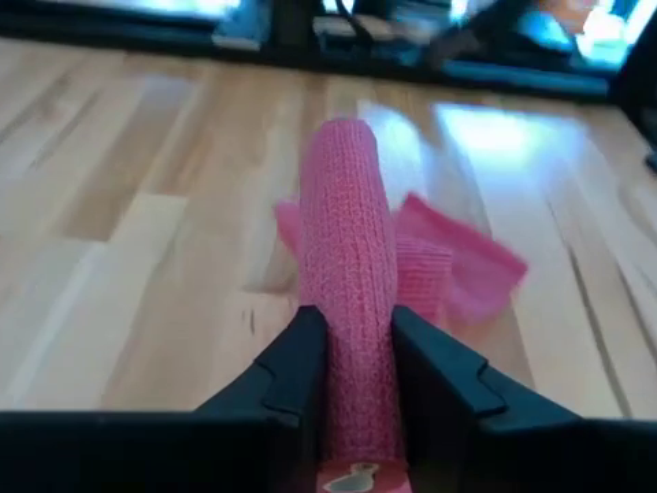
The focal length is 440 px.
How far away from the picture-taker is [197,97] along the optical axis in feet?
1.383

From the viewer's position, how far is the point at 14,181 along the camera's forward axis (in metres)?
0.313

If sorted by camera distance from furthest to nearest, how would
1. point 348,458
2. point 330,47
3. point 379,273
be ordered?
point 330,47, point 379,273, point 348,458

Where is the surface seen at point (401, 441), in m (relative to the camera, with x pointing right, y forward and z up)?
(0.014, 0.084, -0.037)

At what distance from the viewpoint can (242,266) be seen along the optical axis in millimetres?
285

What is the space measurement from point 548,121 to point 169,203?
1.254ft

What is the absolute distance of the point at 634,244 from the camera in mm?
344

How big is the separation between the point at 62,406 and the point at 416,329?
20.4 centimetres

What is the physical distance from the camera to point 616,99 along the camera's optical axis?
1.604 feet

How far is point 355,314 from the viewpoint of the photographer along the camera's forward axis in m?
0.098

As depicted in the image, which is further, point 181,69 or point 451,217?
point 181,69

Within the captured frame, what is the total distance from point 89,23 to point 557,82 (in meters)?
0.523

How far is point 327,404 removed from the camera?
0.086 meters

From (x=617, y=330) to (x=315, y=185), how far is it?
0.821ft

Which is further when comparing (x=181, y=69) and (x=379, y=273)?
(x=181, y=69)

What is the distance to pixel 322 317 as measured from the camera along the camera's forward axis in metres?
0.097

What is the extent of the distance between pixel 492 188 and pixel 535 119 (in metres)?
0.144

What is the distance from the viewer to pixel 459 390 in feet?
0.210

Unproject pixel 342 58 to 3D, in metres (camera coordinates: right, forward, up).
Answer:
(0.015, 0.474, 0.200)

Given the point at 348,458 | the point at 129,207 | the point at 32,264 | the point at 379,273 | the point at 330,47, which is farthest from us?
the point at 330,47

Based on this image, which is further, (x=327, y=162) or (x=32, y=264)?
(x=32, y=264)

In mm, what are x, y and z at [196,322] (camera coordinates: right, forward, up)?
(-77, 253, -44)

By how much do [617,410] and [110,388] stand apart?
0.891ft
